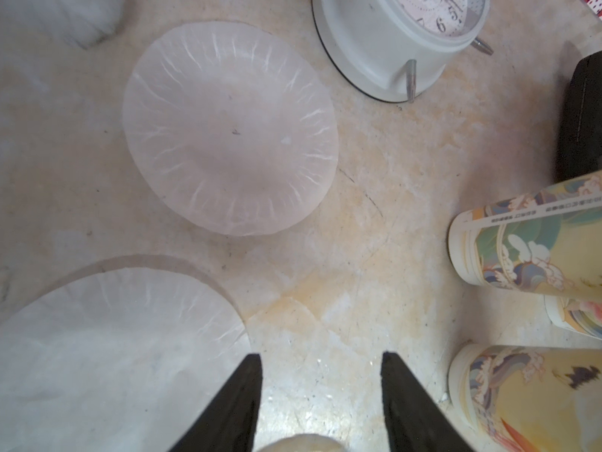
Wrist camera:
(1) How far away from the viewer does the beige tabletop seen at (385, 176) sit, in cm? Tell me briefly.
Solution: In camera coordinates, the beige tabletop seen at (385, 176) has a depth of 19.0 centimeters.
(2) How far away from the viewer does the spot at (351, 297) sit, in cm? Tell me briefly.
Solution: In camera coordinates, the spot at (351, 297) has a depth of 17.6 centimeters.
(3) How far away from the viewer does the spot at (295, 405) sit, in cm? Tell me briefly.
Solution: In camera coordinates, the spot at (295, 405) has a depth of 16.1 centimeters.
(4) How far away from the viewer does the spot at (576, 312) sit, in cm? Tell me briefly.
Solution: In camera coordinates, the spot at (576, 312) has a depth of 22.1 centimeters.
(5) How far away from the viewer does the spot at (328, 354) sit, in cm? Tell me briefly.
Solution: In camera coordinates, the spot at (328, 354) has a depth of 16.9 centimeters.
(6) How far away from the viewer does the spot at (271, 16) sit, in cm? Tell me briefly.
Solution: In camera coordinates, the spot at (271, 16) has a depth of 16.7 centimeters.
